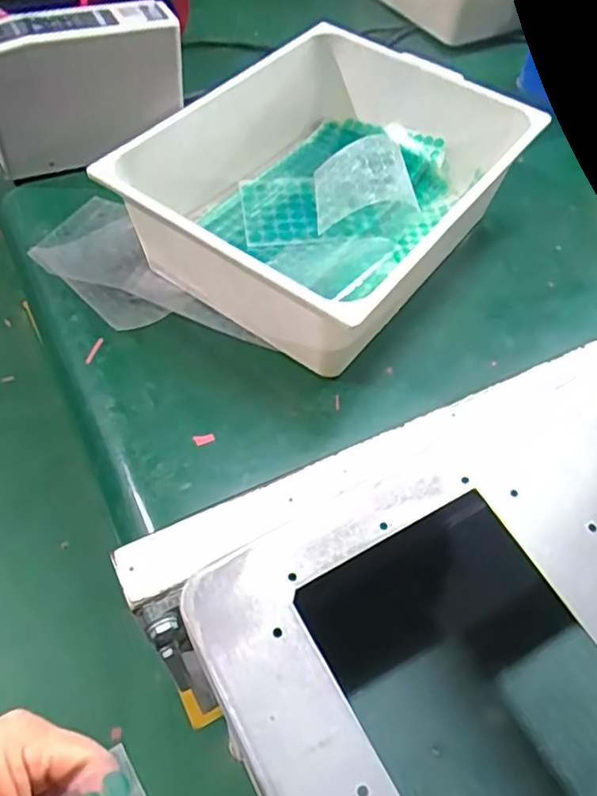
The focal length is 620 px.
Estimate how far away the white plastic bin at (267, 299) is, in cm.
63.5
